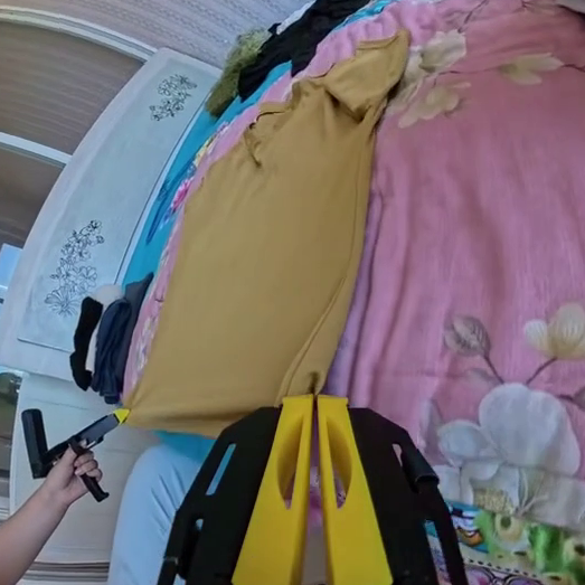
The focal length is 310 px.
Question: How much distance separates the camera from the spot at pixel column 196, row 151?
Answer: 1.136 metres.

Question: Need to know the nearer one: the spot at pixel column 428, row 131 or the spot at pixel column 497, row 177.
Answer: The spot at pixel column 497, row 177.

Question: From this vantage point, how far off is the spot at pixel column 295, row 265?
Answer: 0.266 metres.

Question: At what distance from the camera does the spot at pixel column 501, row 394 appear?
Answer: 0.110 metres.

Question: If you measured from the camera, would the spot at pixel column 399, row 265 or the spot at pixel column 66, row 217 be closer?
Answer: The spot at pixel column 399, row 265.

